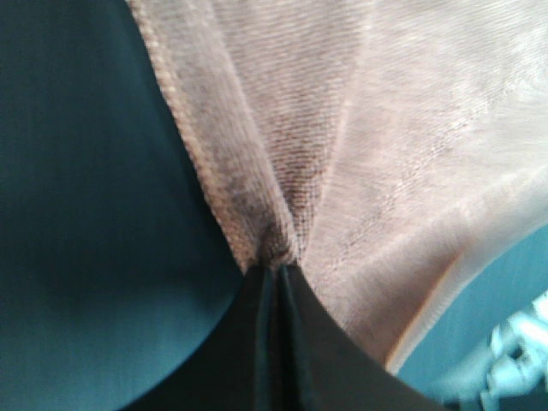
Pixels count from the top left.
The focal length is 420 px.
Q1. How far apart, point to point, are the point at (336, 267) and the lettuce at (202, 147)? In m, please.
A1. not visible

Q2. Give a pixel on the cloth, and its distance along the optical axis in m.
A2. (342, 154), 0.137 m

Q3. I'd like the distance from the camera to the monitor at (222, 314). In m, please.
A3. not in the image

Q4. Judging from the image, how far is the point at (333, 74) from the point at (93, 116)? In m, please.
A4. 0.067

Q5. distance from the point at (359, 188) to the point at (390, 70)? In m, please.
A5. 0.041

